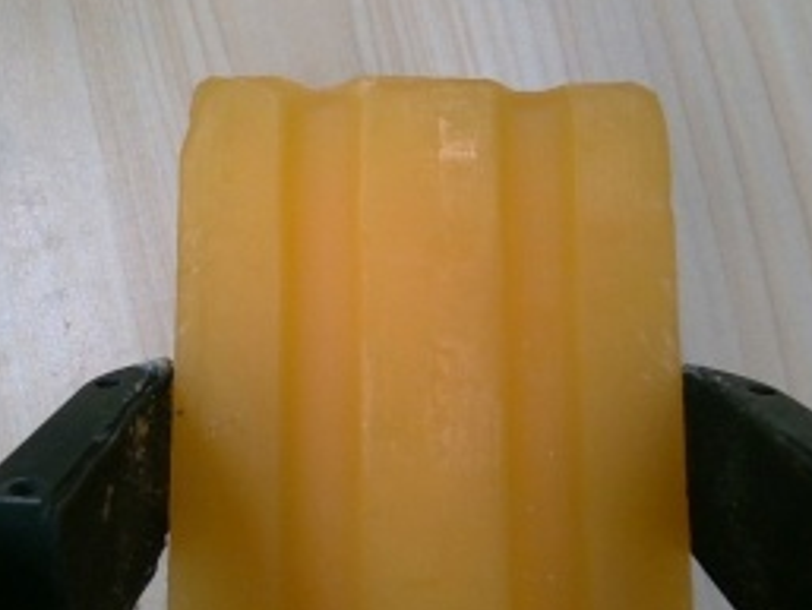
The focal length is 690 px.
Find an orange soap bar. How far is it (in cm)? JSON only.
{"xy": [431, 564], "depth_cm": 7.6}
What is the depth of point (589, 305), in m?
0.094
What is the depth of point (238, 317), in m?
0.080
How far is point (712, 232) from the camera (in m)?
0.188
